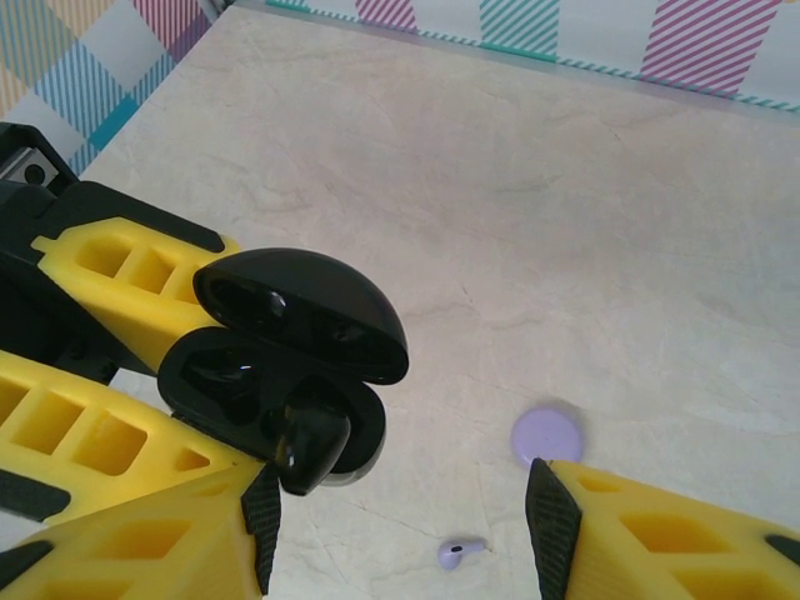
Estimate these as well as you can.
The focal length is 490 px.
Q: If the case seen at (250, 361) were pushed sideways toward the image's middle, would it go right or left?
A: right
Q: Is the case seen at (250, 361) more or less of a hazard to an arm working on the left side of the view than to one on the right?
A: more
